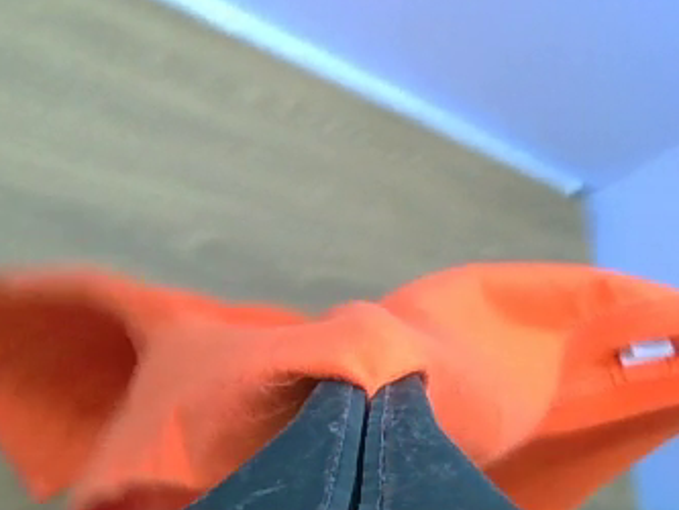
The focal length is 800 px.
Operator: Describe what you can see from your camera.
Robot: Two dark gripper fingers are pinching a piece of bright orange fabric, which hangs in folds on both sides and has a small white tag on the right. Behind it is a blurry tan surface that looks like a wood floor, with a pale strip along its edge and bluish walls beyond.
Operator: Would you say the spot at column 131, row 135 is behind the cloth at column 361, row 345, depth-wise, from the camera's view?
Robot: Yes.
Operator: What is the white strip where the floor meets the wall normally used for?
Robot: Covering the joint between wall and floor.
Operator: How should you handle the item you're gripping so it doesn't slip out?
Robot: Keep the jaws firmly closed on it.
